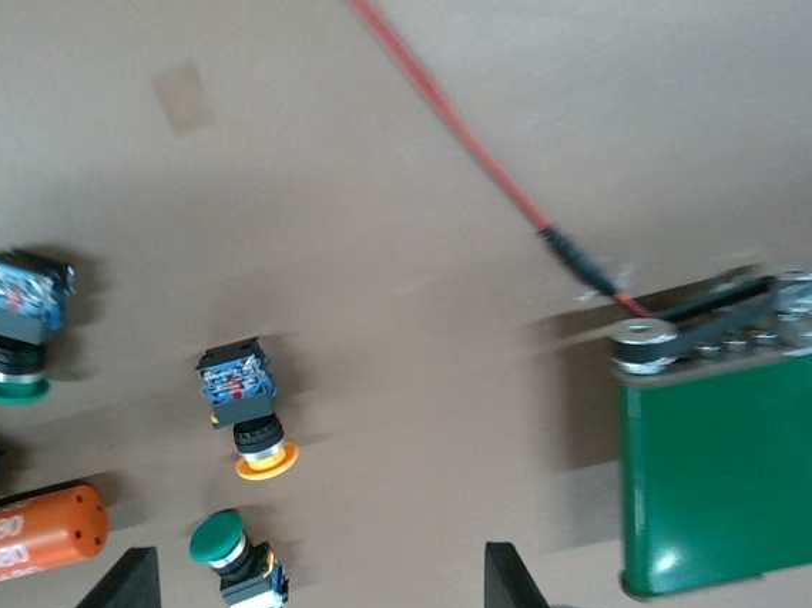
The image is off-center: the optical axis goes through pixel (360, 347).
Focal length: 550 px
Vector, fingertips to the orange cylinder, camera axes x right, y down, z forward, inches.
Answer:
[-6.7, 1.8, 6.4]
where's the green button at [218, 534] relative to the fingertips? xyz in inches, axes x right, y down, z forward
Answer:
[-3.2, 2.3, 7.6]
